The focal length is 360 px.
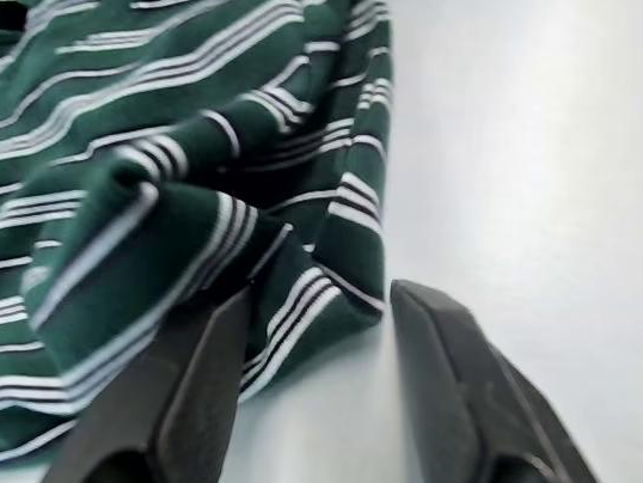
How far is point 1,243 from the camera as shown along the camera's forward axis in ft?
0.433

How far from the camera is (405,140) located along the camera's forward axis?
11.8cm

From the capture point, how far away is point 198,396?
0.202ft

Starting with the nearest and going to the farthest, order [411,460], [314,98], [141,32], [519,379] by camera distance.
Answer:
1. [519,379]
2. [411,460]
3. [314,98]
4. [141,32]

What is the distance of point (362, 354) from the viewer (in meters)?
0.097

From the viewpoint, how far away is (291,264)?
0.310 feet

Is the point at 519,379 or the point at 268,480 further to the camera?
the point at 268,480

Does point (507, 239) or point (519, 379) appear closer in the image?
point (519, 379)

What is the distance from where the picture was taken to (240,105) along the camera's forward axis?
11.0cm

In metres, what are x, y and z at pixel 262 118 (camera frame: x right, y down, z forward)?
(-0.018, -0.037, 0.110)

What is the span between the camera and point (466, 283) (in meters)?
0.102

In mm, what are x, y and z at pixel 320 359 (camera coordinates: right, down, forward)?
(0, 32, 97)

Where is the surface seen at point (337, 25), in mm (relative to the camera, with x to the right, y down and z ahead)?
(5, -74, 128)

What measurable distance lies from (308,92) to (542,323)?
0.311ft

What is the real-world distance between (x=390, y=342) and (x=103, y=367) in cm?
6.9

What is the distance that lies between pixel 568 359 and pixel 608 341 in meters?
0.012

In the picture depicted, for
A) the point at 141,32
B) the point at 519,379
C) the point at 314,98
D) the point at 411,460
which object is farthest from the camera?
the point at 141,32

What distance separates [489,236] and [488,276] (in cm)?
1.5

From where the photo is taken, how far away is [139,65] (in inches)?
5.74

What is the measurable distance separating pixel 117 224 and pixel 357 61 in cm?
9.6

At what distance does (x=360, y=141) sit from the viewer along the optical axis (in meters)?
0.111

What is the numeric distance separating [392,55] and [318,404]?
11.6 centimetres

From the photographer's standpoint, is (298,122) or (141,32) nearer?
(298,122)
